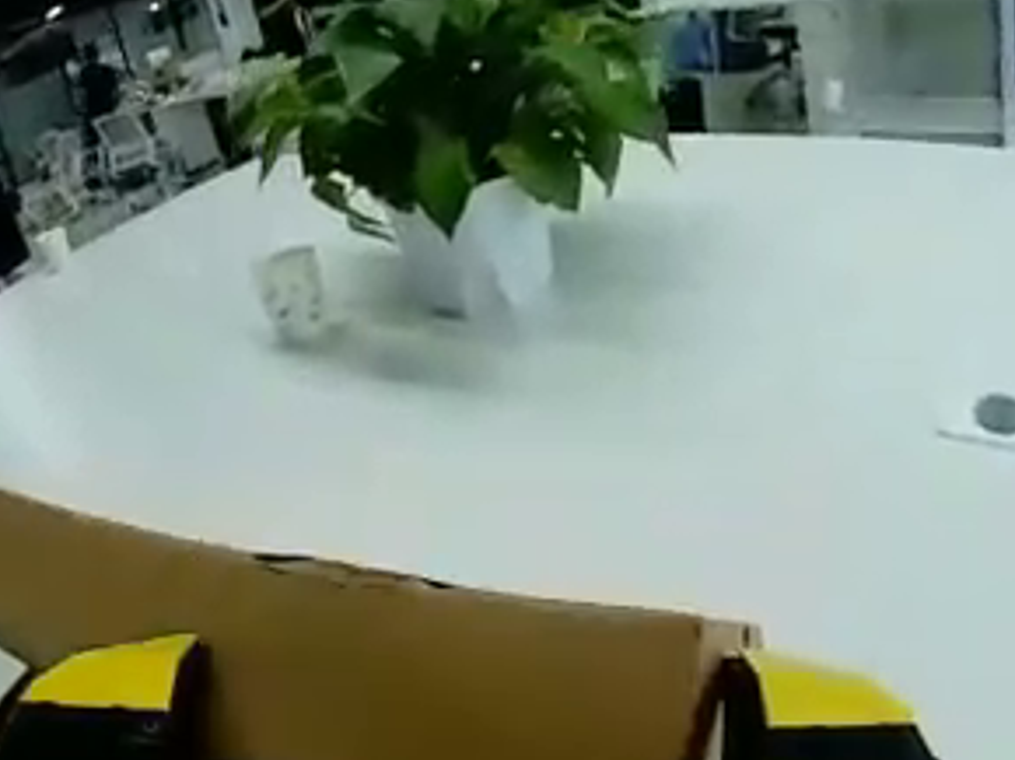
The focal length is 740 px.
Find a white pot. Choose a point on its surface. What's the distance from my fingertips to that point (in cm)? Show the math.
Where the fingertips would meet: pixel (523, 616), depth ≈ 12.8 cm
White pot: pixel (488, 271), depth ≈ 66.6 cm
Forward = object depth − fingertip depth = 66.6 − 12.8 = 53.8 cm
Right of the fingertips ≈ 1.3 cm
Down from the fingertips ≈ -9.4 cm
Distance = √(forward² + right² + down²) = √(53.8² + 1.3² + (-9.4)²) = 54.6 cm
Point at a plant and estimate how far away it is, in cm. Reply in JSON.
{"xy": [428, 96], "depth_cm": 56.8}
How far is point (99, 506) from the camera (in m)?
0.54
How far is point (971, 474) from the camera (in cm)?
34.8
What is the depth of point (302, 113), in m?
0.61
